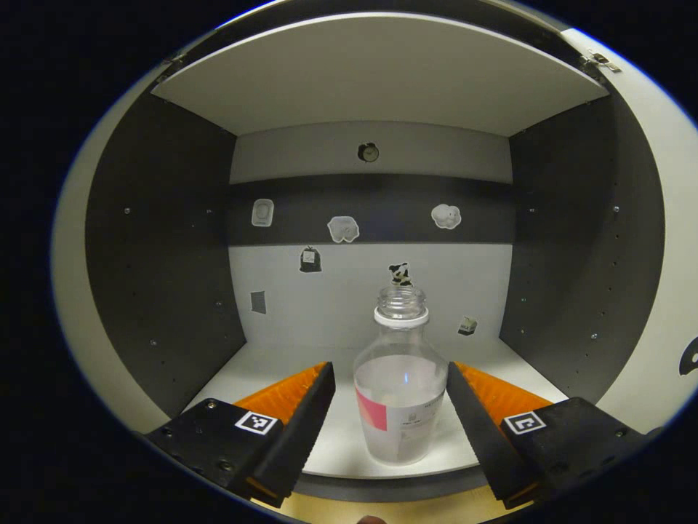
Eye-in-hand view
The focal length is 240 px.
Depth estimate for the point at (239, 160), please. Answer in millimetres.
318
Along the viewing direction, how far away is the point at (391, 247) in millimetres?
337
From the camera's point of view, which is nearer: the point at (400, 327) or the point at (358, 287)?
point at (400, 327)
Taking depth into account, what's the distance between the point at (297, 194) and the point at (358, 287) in millimetres?
184
What's the depth of the point at (505, 393) in this frame in millimetres?
84
what depth is the point at (368, 206) at
Answer in millimetres.
328
what is distance of the point at (297, 194) to the camera
Answer in millimetres.
330
Next, the distance between the point at (391, 247) and the point at (239, 160). Answer in millimetres.
296
